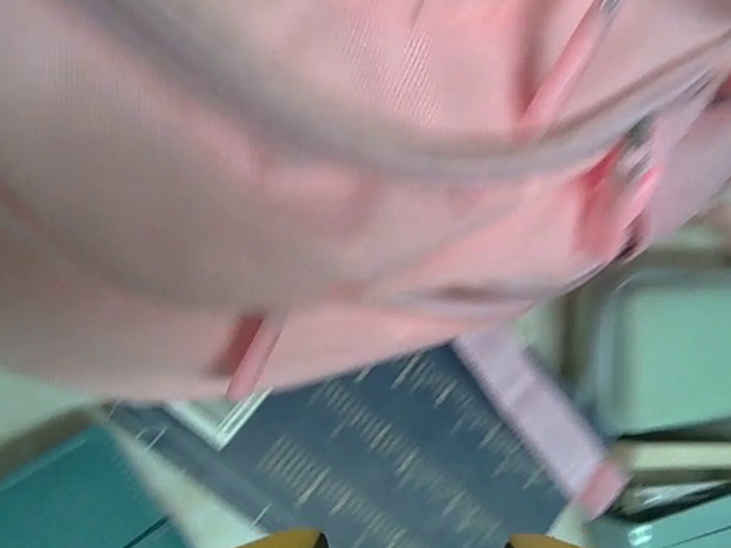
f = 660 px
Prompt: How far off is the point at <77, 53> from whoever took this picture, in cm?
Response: roughly 11.9 centimetres

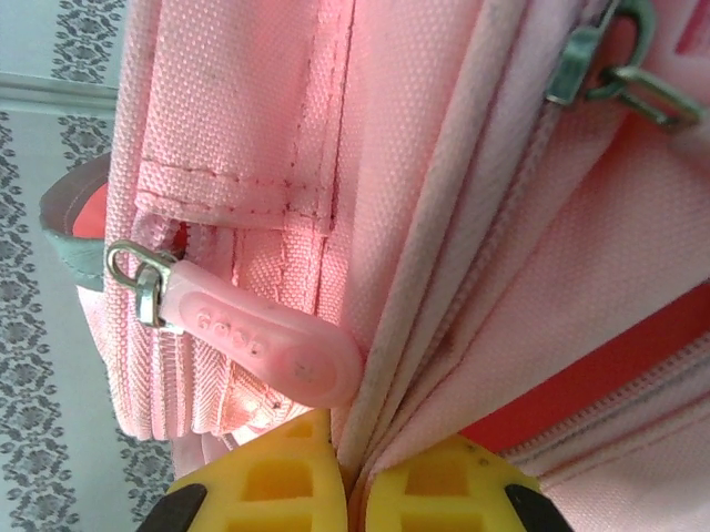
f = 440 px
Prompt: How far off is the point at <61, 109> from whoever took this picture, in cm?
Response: roughly 70.1 centimetres

